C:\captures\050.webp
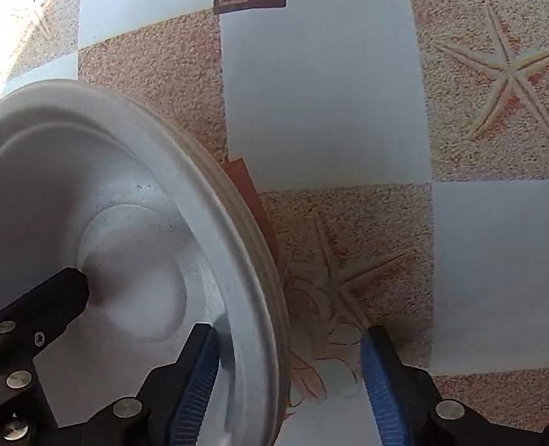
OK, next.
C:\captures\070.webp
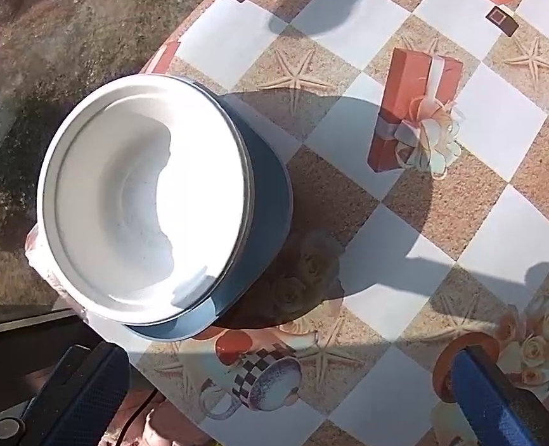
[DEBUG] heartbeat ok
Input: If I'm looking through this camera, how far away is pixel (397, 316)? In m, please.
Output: I'd say 0.232 m.
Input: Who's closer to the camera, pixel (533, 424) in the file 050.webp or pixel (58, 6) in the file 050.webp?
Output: Pixel (533, 424) in the file 050.webp.
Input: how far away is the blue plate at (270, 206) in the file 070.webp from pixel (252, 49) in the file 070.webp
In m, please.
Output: Looks like 0.125 m.
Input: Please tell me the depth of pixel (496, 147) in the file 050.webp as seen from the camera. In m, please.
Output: It's 0.104 m away.
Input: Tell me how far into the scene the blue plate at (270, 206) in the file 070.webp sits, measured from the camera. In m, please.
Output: 0.208 m, roughly.
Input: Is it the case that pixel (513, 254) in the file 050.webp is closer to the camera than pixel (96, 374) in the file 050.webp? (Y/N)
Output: Y.
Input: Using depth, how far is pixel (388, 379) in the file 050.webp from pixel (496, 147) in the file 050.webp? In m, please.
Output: Somewhere around 0.075 m.
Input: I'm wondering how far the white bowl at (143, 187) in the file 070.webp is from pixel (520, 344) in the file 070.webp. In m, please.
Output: ~0.270 m
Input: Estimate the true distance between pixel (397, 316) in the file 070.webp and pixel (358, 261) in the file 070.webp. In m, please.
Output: I'd say 0.043 m.
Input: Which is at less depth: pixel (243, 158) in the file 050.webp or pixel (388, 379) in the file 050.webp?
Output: Pixel (388, 379) in the file 050.webp sits closer.
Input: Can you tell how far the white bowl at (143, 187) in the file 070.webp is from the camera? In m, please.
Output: About 0.236 m from the camera.
